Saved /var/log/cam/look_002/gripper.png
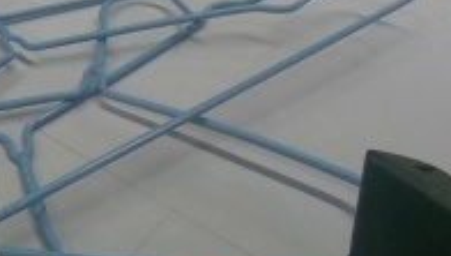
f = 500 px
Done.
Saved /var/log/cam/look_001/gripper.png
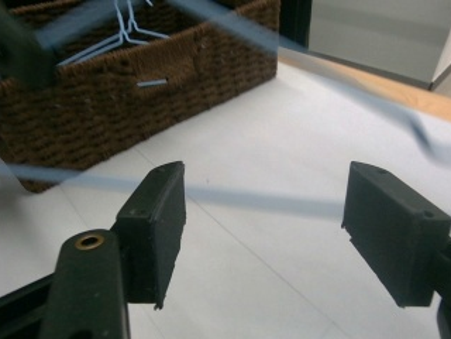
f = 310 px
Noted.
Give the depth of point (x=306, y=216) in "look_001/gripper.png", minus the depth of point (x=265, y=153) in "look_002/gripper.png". 41 mm
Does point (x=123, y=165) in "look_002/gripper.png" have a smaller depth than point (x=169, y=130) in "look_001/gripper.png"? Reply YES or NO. YES
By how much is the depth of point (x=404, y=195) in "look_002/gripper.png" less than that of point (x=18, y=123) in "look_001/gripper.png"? 200 mm
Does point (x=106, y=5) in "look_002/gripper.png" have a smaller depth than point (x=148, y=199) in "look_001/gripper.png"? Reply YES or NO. NO
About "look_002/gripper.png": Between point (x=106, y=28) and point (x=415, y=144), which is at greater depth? point (x=106, y=28)
